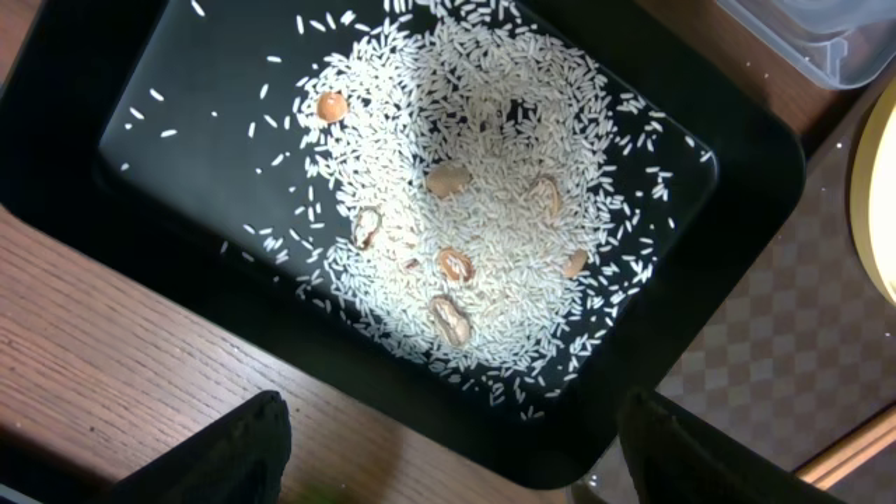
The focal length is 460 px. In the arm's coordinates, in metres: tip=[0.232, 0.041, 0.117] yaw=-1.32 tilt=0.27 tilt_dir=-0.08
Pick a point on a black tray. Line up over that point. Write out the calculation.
Black tray: pixel (60, 191)
Going straight down, the gripper lands at: (426, 272)
Offset right in the picture ≈ -0.147 m
Offset up in the picture ≈ 0.039 m
Picture right, in the arm's axes = (cos(yaw), sin(yaw)) = (cos(-1.32), sin(-1.32)) = (0.248, -0.969)
Picture up, in the arm's axes = (-sin(yaw), cos(yaw)) = (0.969, 0.248)
Move = offset right × picture right + offset up × picture up = -0.147 × (0.248, -0.969) + 0.039 × (0.969, 0.248) = (0.001, 0.152) m
New position = tip + move = (0.232, 0.041) + (0.001, 0.152) = (0.233, 0.193) m
Distance to move = √(0.001² + 0.152²) = 0.152 m
Lined up before the move (within 0.02 m)? 0.152 ≥ 0.02, so no
